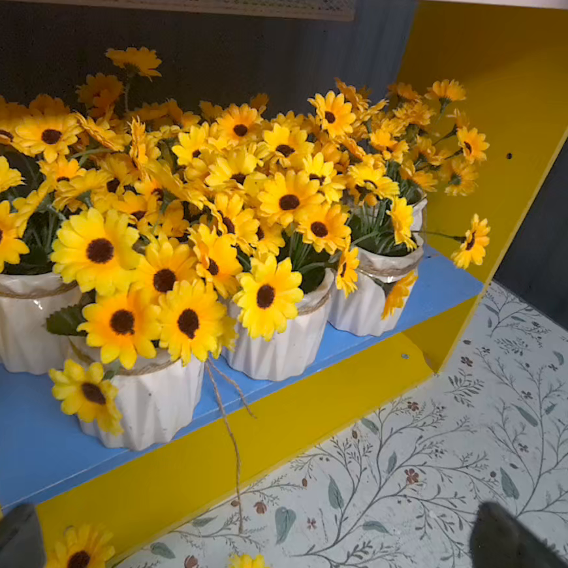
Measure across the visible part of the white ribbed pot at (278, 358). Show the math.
True span ≈ 8.2 cm
Edges: (234, 368), (328, 315)
Apparent span = √((328 - 234)² + (368 - 315)²) = 108 px
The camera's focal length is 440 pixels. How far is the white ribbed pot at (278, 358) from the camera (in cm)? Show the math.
Distance = focal length · true span / apparent span = 440 · 8.2 / 108 = 33.4 cm
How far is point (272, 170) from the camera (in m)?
0.30
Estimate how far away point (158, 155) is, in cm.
30.6
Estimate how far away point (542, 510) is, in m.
0.45
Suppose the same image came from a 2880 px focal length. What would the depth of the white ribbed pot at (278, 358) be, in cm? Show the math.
Distance = focal length · true span / apparent span = 2880 · 8.2 / 108 = 218.7 cm
